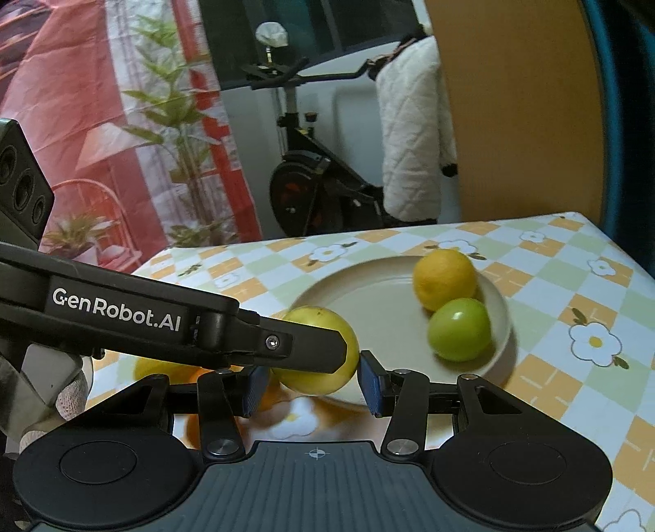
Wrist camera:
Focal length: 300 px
Prompt: Depth-wise, which is further back, the point at (x=334, y=320) or the point at (x=369, y=232)? Answer in a sentence.
Response: In terms of distance to the camera, between the point at (x=334, y=320) and the point at (x=369, y=232) the larger belongs to the point at (x=369, y=232).

Prompt: Tell me the distance between the camera and the point at (x=463, y=43). In inches, please. Round it. Answer in a sentence.
Response: The camera is separated from the point at (x=463, y=43) by 14 inches.

Prompt: How far is the point at (x=387, y=169) from me, looking through this camera? In inches, please. Round it. Answer in a sentence.
Response: The depth of the point at (x=387, y=169) is 30 inches.

Prompt: Identify whichever of the point at (x=269, y=134) and the point at (x=457, y=150) lies farther from the camera. Answer in a sentence.
Response: Looking at the point at (x=269, y=134) and the point at (x=457, y=150), the one further back is the point at (x=269, y=134).

Prompt: What's the z-distance of the point at (x=233, y=318) from the camera? In inches, please. Round it. Answer in a sentence.
Response: The point at (x=233, y=318) appears at a camera distance of 3 inches.

Prompt: how far the point at (x=369, y=232) from the point at (x=334, y=320)
In inches, please. Round it. Answer in a sentence.
Response: The distance of the point at (x=369, y=232) from the point at (x=334, y=320) is about 14 inches.

